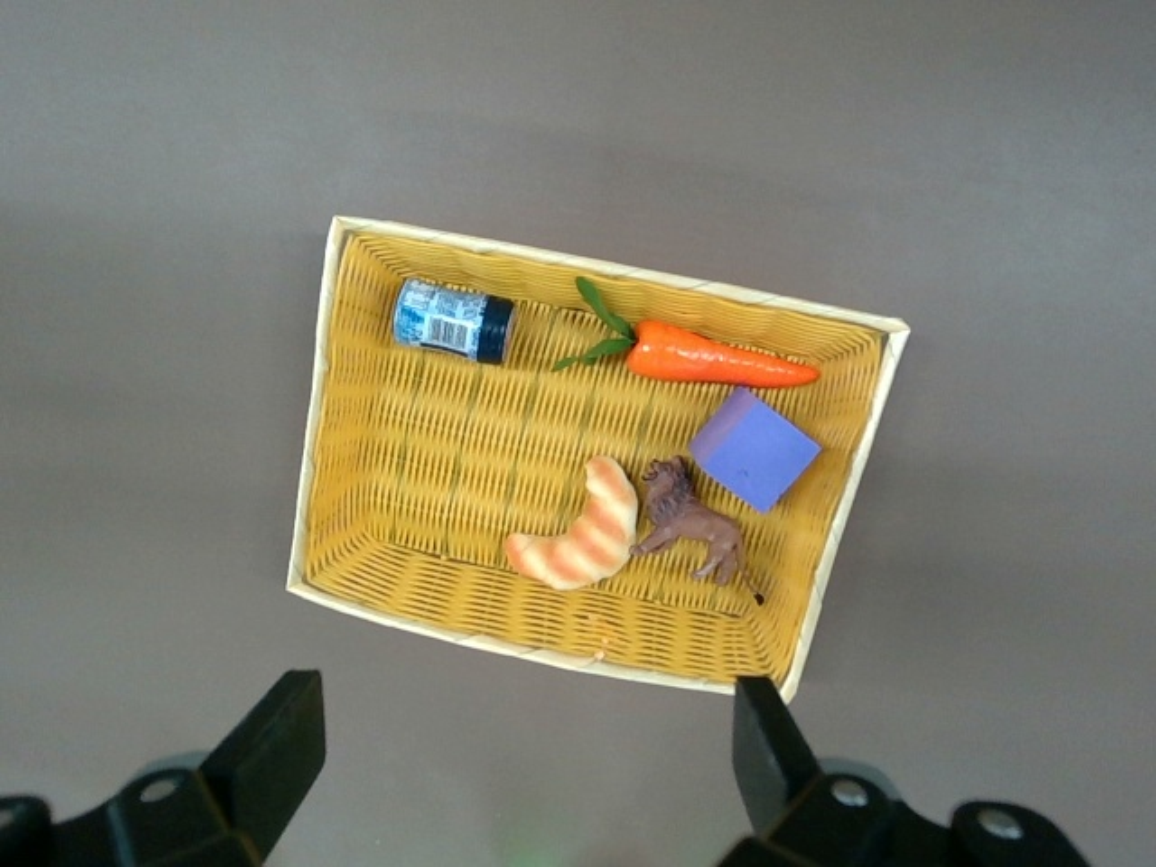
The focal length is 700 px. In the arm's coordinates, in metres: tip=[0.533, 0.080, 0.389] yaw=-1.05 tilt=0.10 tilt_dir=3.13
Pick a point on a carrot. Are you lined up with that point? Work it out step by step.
Carrot: at (672, 353)
Going straight down, the gripper lands at: (585, 427)
Gap right in the picture ≈ 0.056 m
Gap up in the picture ≈ 0.054 m
Picture right, in the arm's axes = (cos(yaw), sin(yaw)) = (cos(-1.05), sin(-1.05)) = (0.498, -0.867)
Picture up, in the arm's axes = (-sin(yaw), cos(yaw)) = (0.867, 0.498)
Move = gap right × picture right + gap up × picture up = 0.056 × (0.498, -0.867) + 0.054 × (0.867, 0.498) = (0.075, -0.022) m
Goal = tip + move = (0.533, 0.080) + (0.075, -0.022) = (0.608, 0.058) m
Length of the move = √(0.075² + (-0.022)²) = 0.078 m
Lined up (within 0.02 m)? 0.078 ≥ 0.02, so no
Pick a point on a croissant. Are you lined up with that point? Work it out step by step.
Croissant: at (568, 560)
Going straight down, the gripper lands at: (585, 427)
Gap right in the picture ≈ -0.010 m
Gap up in the picture ≈ -0.080 m
Picture right, in the arm's axes = (cos(yaw), sin(yaw)) = (cos(-1.05), sin(-1.05)) = (0.498, -0.867)
Picture up, in the arm's axes = (-sin(yaw), cos(yaw)) = (0.867, 0.498)
Move = gap right × picture right + gap up × picture up = -0.010 × (0.498, -0.867) + (-0.080) × (0.867, 0.498) = (-0.074, -0.031) m
Goal = tip + move = (0.533, 0.080) + (-0.074, -0.031) = (0.459, 0.049) m
Length of the move = √((-0.074)² + (-0.031)²) = 0.080 m
Lined up (within 0.02 m)? 0.080 ≥ 0.02, so no
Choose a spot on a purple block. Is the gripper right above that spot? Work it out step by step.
Purple block: at (748, 447)
Going straight down, the gripper lands at: (585, 427)
Gap right in the picture ≈ 0.102 m
Gap up in the picture ≈ -0.002 m
Picture right, in the arm's axes = (cos(yaw), sin(yaw)) = (cos(-1.05), sin(-1.05)) = (0.498, -0.867)
Picture up, in the arm's axes = (-sin(yaw), cos(yaw)) = (0.867, 0.498)
Move = gap right × picture right + gap up × picture up = 0.102 × (0.498, -0.867) + (-0.002) × (0.867, 0.498) = (0.049, -0.089) m
Goal = tip + move = (0.533, 0.080) + (0.049, -0.089) = (0.582, -0.009) m
Length of the move = √(0.049² + (-0.089)²) = 0.102 m
Lined up (within 0.02 m)? 0.102 ≥ 0.02, so no
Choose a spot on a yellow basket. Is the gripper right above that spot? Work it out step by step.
Yellow basket: at (439, 452)
Going straight down, the gripper lands at: (585, 427)
Gap right in the picture ≈ -0.103 m
Gap up in the picture ≈ -0.017 m
Picture right, in the arm's axes = (cos(yaw), sin(yaw)) = (cos(-1.05), sin(-1.05)) = (0.498, -0.867)
Picture up, in the arm's axes = (-sin(yaw), cos(yaw)) = (0.867, 0.498)
Move = gap right × picture right + gap up × picture up = -0.103 × (0.498, -0.867) + (-0.017) × (0.867, 0.498) = (-0.066, 0.081) m
Goal = tip + move = (0.533, 0.080) + (-0.066, 0.081) = (0.467, 0.161) m
Length of the move = √((-0.066)² + 0.081²) = 0.104 m
Lined up (within 0.02 m)? 0.104 ≥ 0.02, so no
